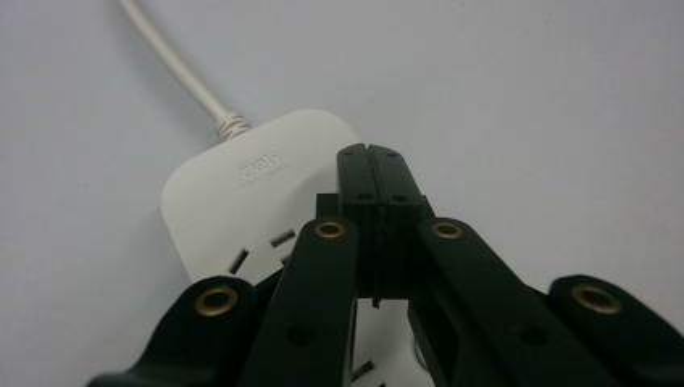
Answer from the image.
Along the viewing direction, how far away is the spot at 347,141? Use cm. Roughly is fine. Around 12 centimetres.
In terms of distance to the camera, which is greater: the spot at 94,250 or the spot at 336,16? The spot at 336,16.
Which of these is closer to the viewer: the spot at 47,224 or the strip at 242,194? The strip at 242,194.
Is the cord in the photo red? No, it's white.
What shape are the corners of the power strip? The corners of the power strip are rounded.
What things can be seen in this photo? A white power strip with its cord and a black gripper are in view on a pale surface.
